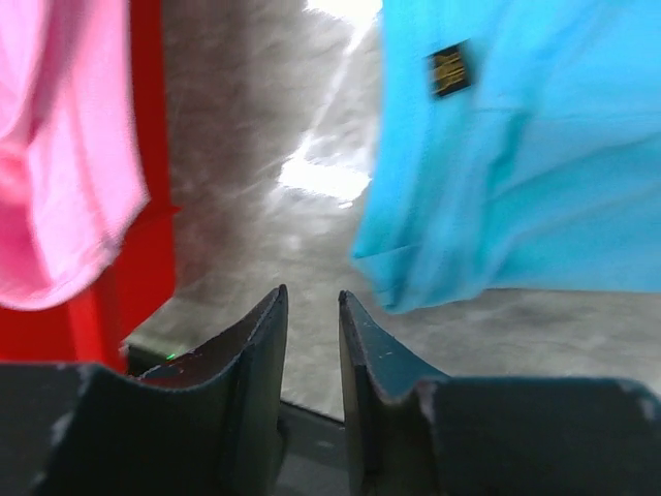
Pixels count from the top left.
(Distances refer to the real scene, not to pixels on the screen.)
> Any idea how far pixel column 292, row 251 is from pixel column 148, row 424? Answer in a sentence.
The 3D distance between pixel column 292, row 251 and pixel column 148, row 424 comes to 16.5 cm.
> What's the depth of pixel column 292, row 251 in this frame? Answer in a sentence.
Pixel column 292, row 251 appears at a camera distance of 21.0 cm.
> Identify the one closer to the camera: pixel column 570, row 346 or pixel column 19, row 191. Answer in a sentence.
Checking pixel column 570, row 346 against pixel column 19, row 191, the one with less depth is pixel column 19, row 191.
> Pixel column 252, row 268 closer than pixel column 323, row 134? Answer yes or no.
No.
